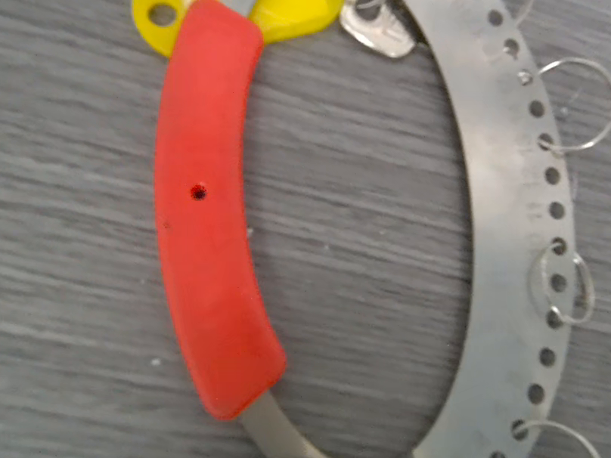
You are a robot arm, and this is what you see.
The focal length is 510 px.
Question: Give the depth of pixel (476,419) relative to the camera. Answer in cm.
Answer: 10.8 cm

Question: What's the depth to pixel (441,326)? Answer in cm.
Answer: 11.4 cm

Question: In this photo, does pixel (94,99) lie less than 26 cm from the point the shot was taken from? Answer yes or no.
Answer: yes

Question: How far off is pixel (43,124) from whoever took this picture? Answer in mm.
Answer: 116 mm

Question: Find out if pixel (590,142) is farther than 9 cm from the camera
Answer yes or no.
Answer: yes

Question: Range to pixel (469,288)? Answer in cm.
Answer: 11.6 cm

